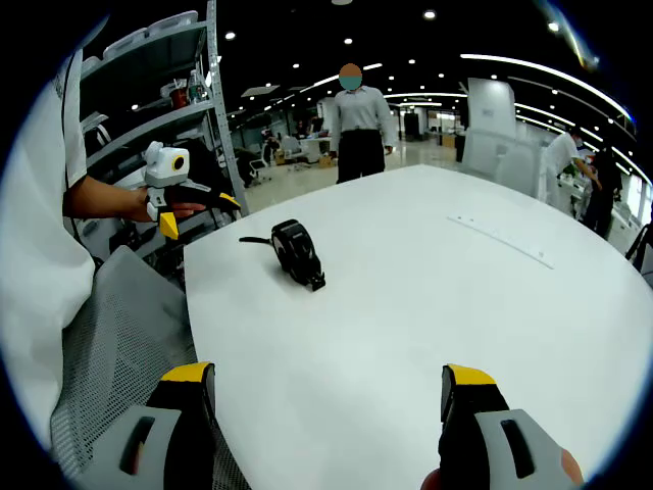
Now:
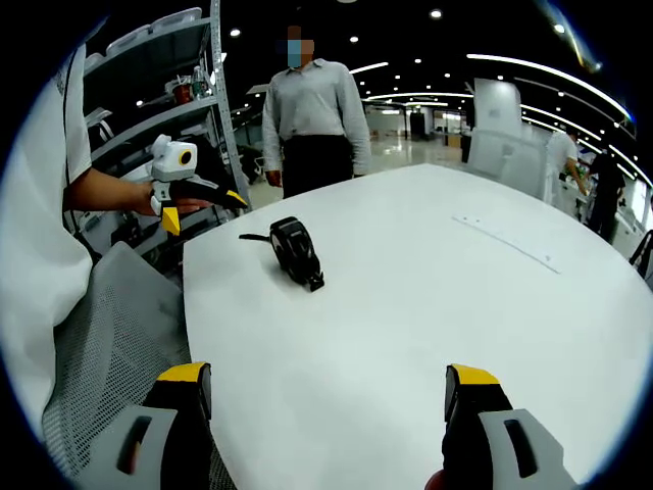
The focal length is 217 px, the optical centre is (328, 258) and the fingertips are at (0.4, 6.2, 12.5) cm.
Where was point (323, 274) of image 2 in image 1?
[324, 274]
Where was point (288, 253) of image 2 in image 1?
[290, 255]
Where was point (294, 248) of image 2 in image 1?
[296, 250]
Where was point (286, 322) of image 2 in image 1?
[289, 321]
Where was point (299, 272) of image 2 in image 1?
[300, 272]
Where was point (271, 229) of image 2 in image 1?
[273, 231]
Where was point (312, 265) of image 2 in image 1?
[313, 266]
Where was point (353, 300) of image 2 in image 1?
[354, 299]
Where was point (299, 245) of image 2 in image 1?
[301, 247]
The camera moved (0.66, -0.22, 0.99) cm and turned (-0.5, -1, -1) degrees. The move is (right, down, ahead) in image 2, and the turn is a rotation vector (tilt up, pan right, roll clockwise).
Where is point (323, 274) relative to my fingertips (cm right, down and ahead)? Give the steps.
Match in image 1: (324, 274)
Lens distortion: small
Without the rotation = (324, 274) rotated by (0.5, 1, 1) degrees = (328, 272)
Shift in x = 328 - 323 = 5 px, too small to triangulate
Depth by eye ≈ 32.3 cm
Right of the camera ≈ -0.9 cm
Down from the camera ≈ 2.3 cm
From the fingertips = (right, down, depth) - fingertips = (-0.9, 2.3, 32.3) - (0.4, 6.2, 12.5) = (-1.3, -3.9, 19.8) cm
Between the fingers? no
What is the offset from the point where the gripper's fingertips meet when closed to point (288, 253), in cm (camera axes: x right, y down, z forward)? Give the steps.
Match in image 1: (290, 255)
Lens distortion: small
Without the rotation = (290, 255) rotated by (0.5, 1, 1) degrees = (294, 252)
Shift in x = 294 - 288 = 6 px, too small to triangulate
Depth by eye ≈ 31.5 cm
Right of the camera ≈ -6.0 cm
Down from the camera ≈ -0.7 cm
From the fingertips = (right, down, depth) - fingertips = (-6.0, -0.7, 31.5) - (0.4, 6.2, 12.5) = (-6.4, -6.9, 19.0) cm
Between the fingers? no
